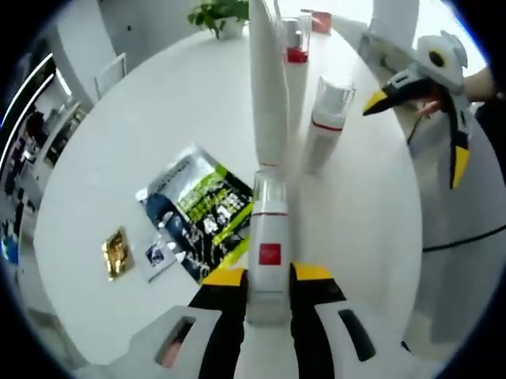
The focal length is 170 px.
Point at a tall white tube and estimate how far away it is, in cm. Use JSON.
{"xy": [266, 87], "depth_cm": 8.8}
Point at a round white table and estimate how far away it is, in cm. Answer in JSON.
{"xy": [142, 118], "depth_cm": 29.4}
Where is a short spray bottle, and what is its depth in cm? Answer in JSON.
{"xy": [324, 126], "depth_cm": 12.4}
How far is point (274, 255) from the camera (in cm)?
10.2
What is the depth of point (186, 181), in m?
0.20
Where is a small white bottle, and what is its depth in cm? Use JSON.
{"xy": [269, 256], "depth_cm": 10.2}
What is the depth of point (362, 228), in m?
0.17
